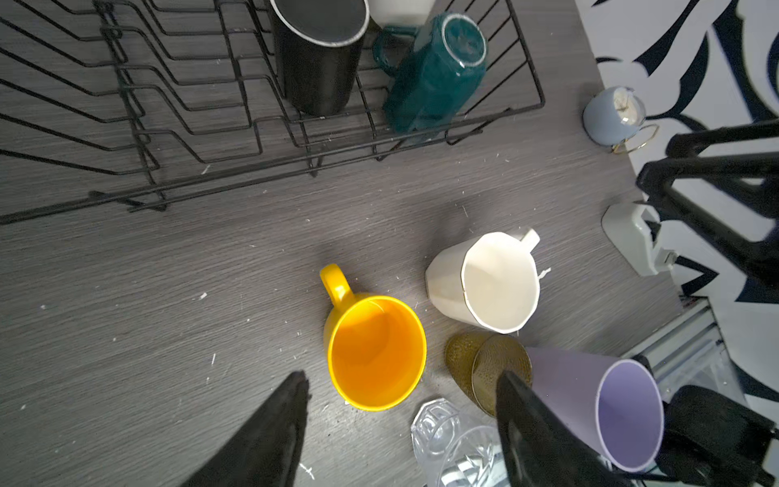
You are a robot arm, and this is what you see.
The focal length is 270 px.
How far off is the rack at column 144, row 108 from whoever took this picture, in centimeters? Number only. 27.2
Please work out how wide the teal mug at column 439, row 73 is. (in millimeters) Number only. 95
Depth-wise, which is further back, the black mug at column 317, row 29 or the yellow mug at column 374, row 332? yellow mug
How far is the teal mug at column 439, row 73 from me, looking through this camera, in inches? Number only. 9.6
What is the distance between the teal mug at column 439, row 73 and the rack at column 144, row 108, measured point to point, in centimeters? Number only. 29.5
